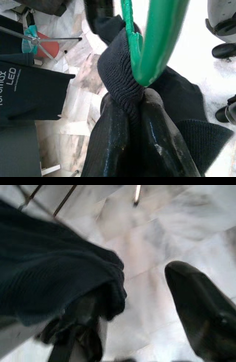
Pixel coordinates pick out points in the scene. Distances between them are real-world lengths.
(1) dist the spot at x=228, y=159 to the spot at x=134, y=97?
Solution: 83 cm.
(2) Can you tell how far the spot at x=226, y=80 is from the camera?
Solution: 70 cm.
(3) How far is it from the spot at x=155, y=92 over to the spot at x=199, y=61?
Solution: 81 cm.
(4) Now find how far the spot at x=90, y=56 is from the spot at x=226, y=80.
Solution: 95 cm.
(5) Can you tell how far the spot at x=134, y=97 is from the camera?
Solution: 7 cm.
